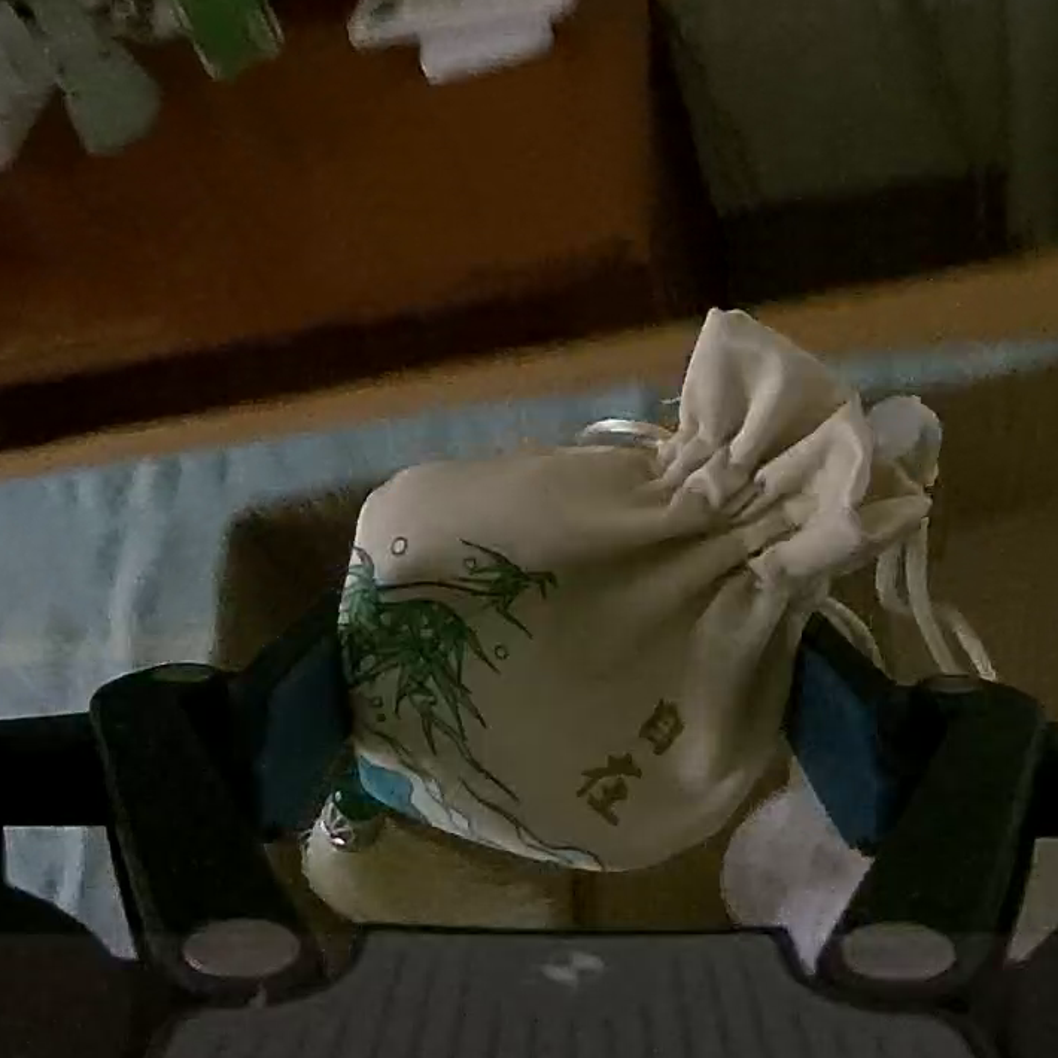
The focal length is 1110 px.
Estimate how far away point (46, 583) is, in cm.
37.4
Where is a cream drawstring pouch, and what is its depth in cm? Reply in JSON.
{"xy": [565, 637], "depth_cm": 12.1}
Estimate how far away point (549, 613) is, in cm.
12.2
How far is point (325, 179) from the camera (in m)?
0.561
